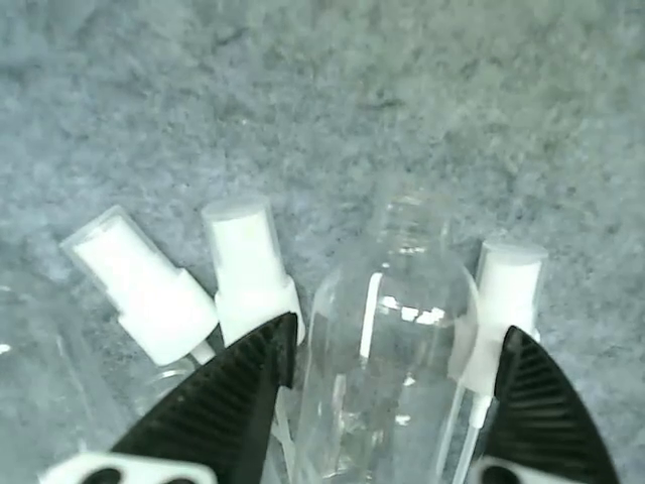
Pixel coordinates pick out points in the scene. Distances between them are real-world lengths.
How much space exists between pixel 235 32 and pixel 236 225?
47 millimetres

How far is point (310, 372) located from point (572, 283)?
0.08 metres

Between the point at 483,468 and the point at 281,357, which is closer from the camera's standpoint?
the point at 483,468

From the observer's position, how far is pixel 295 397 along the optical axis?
137 millimetres

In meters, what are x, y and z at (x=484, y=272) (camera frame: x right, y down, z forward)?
(0.040, 0.008, 0.122)

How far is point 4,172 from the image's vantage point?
4.90 inches

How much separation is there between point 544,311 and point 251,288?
0.09m

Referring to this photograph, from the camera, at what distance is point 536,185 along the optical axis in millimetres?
122

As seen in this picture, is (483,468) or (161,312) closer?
(483,468)

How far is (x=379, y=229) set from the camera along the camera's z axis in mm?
128

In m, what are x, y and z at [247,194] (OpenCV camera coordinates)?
(-0.024, -0.013, 0.125)

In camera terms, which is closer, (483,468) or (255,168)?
(483,468)

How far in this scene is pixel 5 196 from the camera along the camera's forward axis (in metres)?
0.13

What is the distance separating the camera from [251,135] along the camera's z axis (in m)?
0.12

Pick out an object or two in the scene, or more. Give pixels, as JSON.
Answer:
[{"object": "clear bottle", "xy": [388, 304]}]

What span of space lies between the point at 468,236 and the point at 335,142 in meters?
0.05

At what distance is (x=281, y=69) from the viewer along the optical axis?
113mm

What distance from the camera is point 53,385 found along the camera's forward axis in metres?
0.15
